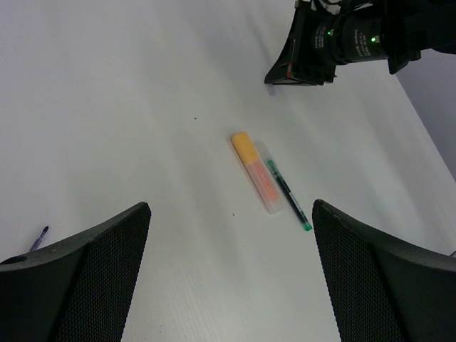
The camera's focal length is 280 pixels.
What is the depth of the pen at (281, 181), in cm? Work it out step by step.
Actual size ≈ 14.3 cm
Endpoints: (258, 142), (309, 230)
Size in the image = √((309 - 258)² + (230 - 142)²) = 102 px
Depth = focal length · actual size / size in the image = 280 · 14.3 / 102 = 39.3 cm
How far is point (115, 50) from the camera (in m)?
0.358
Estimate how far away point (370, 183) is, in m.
0.485
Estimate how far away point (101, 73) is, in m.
0.338
